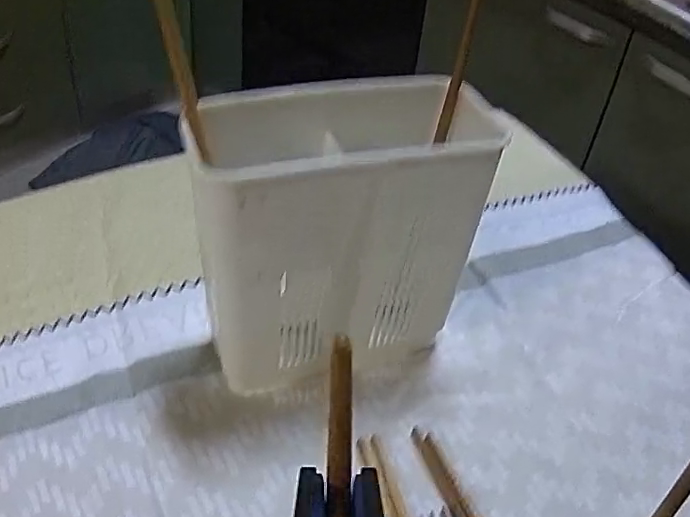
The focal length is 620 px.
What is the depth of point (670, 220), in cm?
86.9
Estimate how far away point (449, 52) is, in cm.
105.8
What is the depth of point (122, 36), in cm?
156.9
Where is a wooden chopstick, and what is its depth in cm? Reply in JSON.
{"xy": [448, 104], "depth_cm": 29.6}
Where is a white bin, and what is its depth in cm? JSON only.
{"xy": [331, 221], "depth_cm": 26.8}
